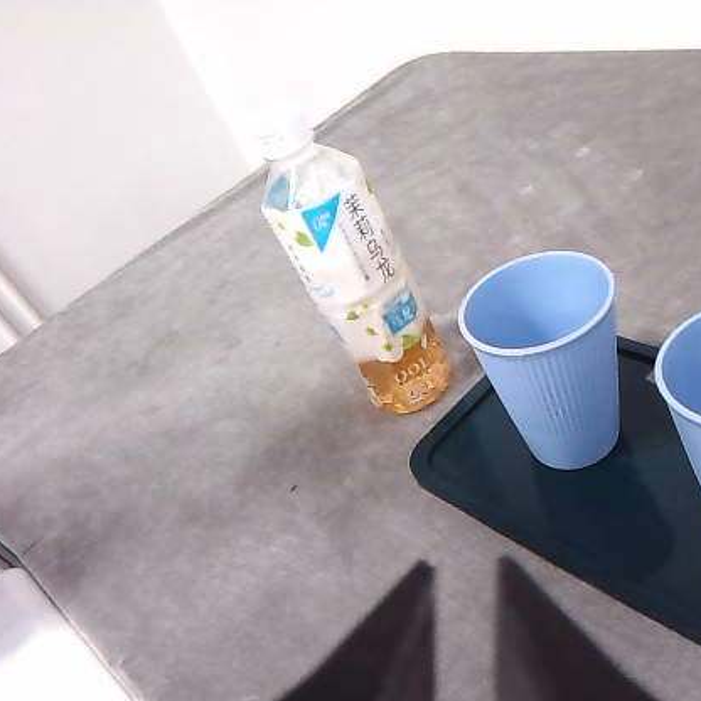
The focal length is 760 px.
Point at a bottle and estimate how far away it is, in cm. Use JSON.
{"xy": [319, 206], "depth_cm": 40.4}
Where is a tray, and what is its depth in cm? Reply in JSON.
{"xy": [626, 523], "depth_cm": 39.7}
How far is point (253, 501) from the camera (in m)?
0.506
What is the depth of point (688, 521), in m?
0.386
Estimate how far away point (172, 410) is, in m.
0.611
